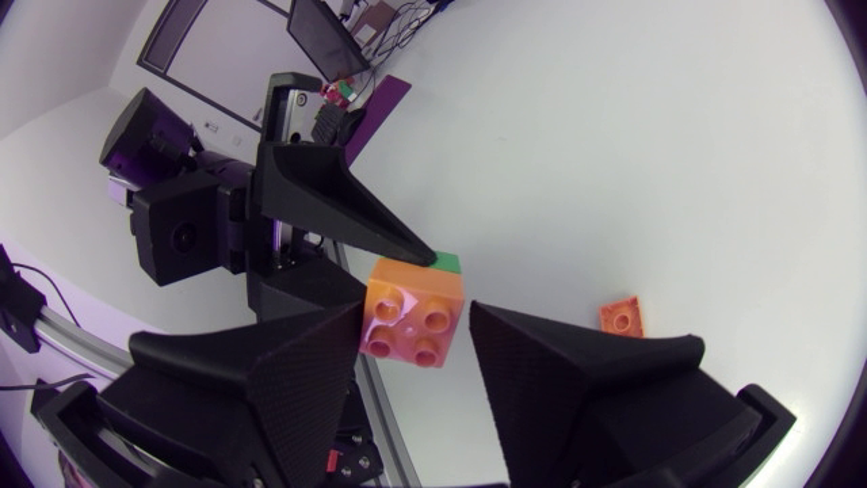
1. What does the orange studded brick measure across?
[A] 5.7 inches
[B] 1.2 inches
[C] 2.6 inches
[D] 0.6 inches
[B] 1.2 inches
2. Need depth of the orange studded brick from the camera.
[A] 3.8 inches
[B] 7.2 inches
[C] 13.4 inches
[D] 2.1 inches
[A] 3.8 inches
